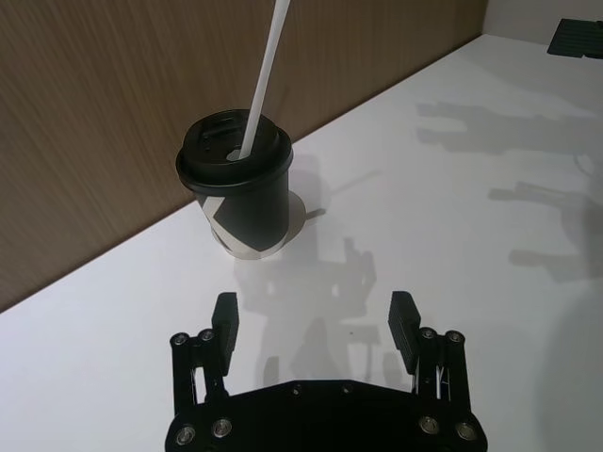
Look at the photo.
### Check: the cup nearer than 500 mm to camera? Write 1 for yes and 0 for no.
1

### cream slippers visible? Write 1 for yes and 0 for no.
0

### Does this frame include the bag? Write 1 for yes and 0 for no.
0

